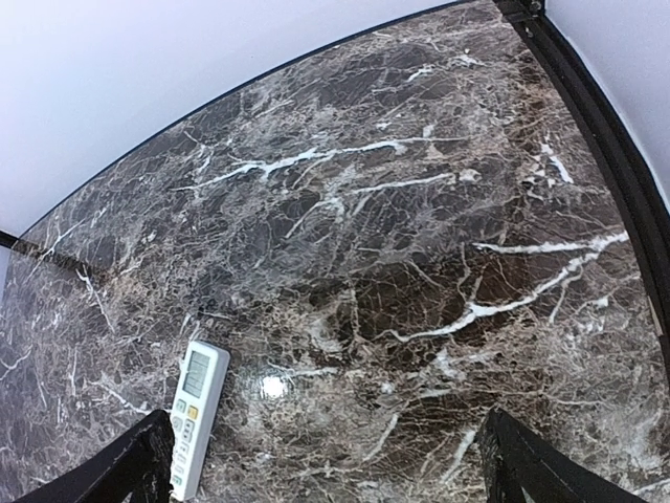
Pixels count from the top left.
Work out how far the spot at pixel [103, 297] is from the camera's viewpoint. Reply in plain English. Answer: About 40.7 centimetres from the camera.
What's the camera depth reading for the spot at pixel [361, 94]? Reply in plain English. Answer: Depth: 32.6 centimetres.
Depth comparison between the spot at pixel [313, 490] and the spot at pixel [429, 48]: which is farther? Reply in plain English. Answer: The spot at pixel [429, 48] is the more distant one.
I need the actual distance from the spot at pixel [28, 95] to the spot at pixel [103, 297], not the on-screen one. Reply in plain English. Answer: Approximately 32.9 centimetres.
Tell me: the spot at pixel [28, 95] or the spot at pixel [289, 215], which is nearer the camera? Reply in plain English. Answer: The spot at pixel [289, 215], it seems.
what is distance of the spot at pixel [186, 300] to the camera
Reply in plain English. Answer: 33.6 centimetres.
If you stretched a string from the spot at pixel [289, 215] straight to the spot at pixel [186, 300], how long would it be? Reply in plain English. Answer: About 13.4 centimetres, straight-line.
